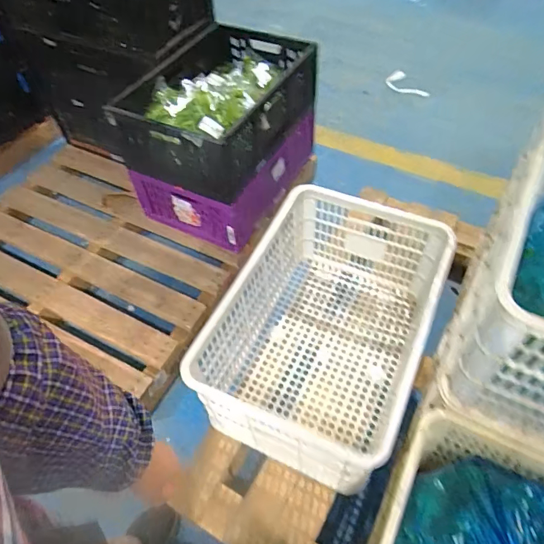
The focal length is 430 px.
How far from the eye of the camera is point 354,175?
197.0cm

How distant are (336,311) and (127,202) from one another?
2.758ft

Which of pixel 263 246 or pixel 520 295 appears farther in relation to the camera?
pixel 263 246

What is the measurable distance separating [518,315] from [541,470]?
0.373 meters

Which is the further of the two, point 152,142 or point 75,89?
point 75,89

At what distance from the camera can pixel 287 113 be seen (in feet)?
4.578

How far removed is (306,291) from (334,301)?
0.088 m

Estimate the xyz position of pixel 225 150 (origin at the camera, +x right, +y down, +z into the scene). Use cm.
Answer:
(-13.0, -33.8, 119.5)

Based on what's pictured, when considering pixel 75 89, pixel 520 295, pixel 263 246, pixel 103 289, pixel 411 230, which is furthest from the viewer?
pixel 75 89

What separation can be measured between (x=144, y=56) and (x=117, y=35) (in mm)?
94

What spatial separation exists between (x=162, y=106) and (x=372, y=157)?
1047 mm

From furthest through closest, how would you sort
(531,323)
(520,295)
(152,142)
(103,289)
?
(103,289), (152,142), (520,295), (531,323)

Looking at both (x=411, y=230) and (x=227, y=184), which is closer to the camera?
(x=411, y=230)

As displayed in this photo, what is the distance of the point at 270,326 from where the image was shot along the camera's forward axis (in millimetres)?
1222

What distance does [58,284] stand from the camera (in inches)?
52.36

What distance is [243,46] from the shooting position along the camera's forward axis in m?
1.474

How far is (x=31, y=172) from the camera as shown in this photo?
1662mm

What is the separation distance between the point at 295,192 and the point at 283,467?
26.56 inches

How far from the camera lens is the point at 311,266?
4.375ft

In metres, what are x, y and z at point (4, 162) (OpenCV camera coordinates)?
(-1.111, -0.454, 1.787)

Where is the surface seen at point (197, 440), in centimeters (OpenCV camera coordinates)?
(-18.9, 42.6, 108.7)

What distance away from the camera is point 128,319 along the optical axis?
4.227ft

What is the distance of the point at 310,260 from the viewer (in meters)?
1.336
